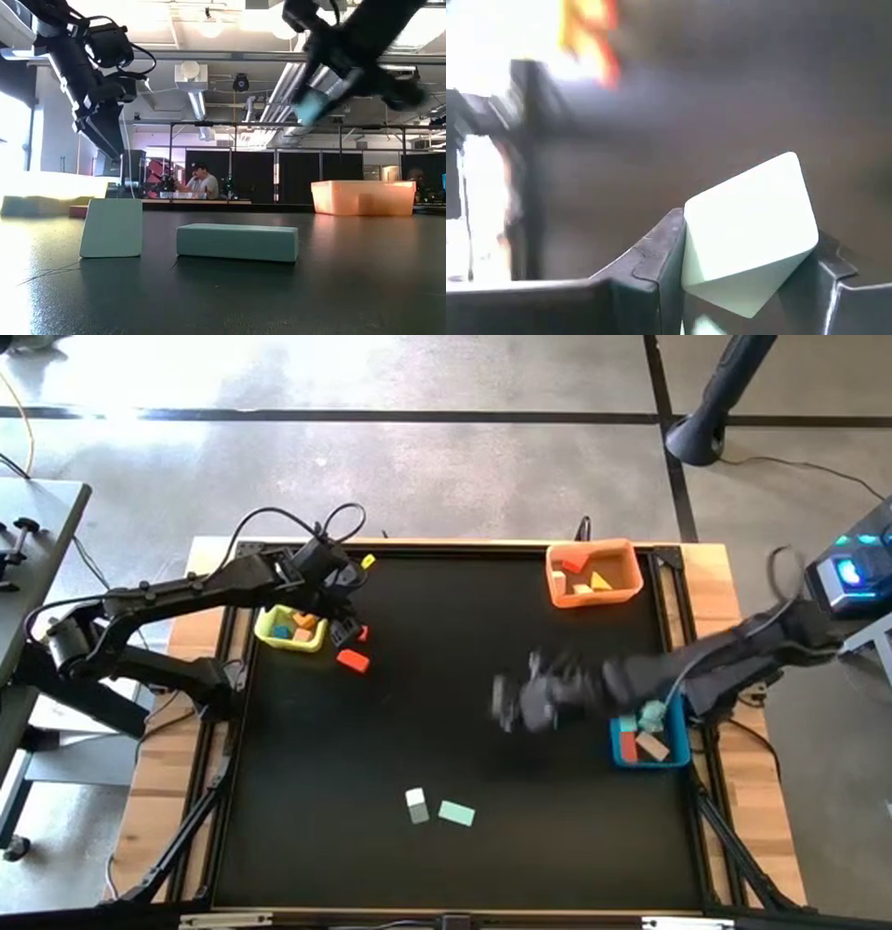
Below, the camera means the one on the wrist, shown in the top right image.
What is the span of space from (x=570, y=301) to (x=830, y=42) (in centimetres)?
22.3

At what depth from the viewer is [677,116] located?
300 mm

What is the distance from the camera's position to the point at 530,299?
0.04 m

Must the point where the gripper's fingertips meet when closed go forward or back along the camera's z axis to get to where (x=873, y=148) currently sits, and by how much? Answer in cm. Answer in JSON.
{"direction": "forward", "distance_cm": 7.4}

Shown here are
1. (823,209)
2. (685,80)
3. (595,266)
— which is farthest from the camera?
(595,266)

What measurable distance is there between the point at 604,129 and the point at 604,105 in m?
0.03

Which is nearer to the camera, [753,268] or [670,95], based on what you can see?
[753,268]

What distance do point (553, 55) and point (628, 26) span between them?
174 millimetres

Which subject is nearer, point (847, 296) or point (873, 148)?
point (847, 296)

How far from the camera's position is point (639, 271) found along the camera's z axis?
0.06 m

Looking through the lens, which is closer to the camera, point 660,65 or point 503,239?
point 660,65

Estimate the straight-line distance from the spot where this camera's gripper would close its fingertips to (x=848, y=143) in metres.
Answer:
0.13

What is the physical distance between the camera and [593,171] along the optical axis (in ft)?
1.36

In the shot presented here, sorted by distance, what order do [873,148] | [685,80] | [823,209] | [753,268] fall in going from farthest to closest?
[685,80] > [823,209] > [873,148] > [753,268]

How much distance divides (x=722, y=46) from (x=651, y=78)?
92 millimetres

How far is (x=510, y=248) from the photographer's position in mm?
595

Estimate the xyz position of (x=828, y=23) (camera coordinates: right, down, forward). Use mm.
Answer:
(109, -98, 194)

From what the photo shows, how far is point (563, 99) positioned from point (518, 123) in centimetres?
13.4

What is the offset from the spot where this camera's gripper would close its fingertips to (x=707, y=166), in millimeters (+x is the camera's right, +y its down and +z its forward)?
(14, -19, 171)

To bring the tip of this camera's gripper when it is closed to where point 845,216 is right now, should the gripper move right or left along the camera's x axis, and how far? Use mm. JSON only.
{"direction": "right", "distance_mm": 100}

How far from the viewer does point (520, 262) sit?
1.934 feet

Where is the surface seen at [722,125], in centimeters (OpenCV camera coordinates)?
(4.8, -3.7, 26.3)

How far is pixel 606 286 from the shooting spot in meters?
0.04

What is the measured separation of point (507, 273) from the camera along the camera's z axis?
2.017 ft

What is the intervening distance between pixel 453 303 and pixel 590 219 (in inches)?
15.91

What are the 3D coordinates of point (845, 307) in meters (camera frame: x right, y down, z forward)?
(0.034, 0.027, 0.054)

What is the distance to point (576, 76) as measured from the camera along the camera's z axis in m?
0.42
